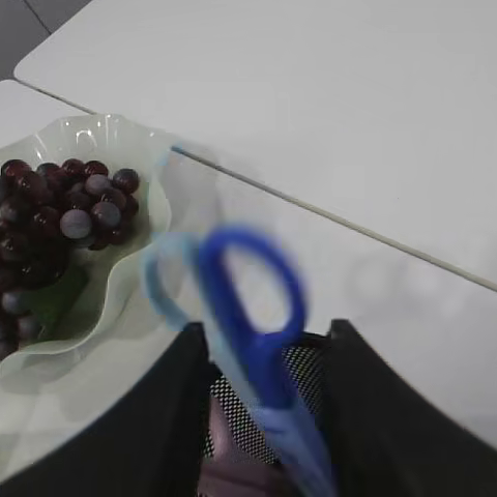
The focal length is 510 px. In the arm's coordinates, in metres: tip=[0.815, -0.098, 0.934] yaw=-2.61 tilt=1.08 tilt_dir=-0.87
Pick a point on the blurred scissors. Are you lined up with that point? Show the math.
Blurred scissors: at (250, 299)
Spot straight below the gripper: (355, 463)
Offset right in the image ≈ -0.053 m
Offset up in the image ≈ 0.099 m
Image right, in the arm's axes = (cos(yaw), sin(yaw)) = (cos(-2.61), sin(-2.61)) = (-0.862, -0.507)
Image up, in the arm's axes = (-sin(yaw), cos(yaw)) = (0.507, -0.862)
Move = offset right × image right + offset up × image up = -0.053 × (-0.862, -0.507) + 0.099 × (0.507, -0.862) = (0.096, -0.058) m
Goal = tip + move = (0.815, -0.098) + (0.096, -0.058) = (0.911, -0.156) m
Length of the move = √(0.096² + (-0.058)²) = 0.112 m
Lined up (within 0.02 m)? 0.112 ≥ 0.02, so no
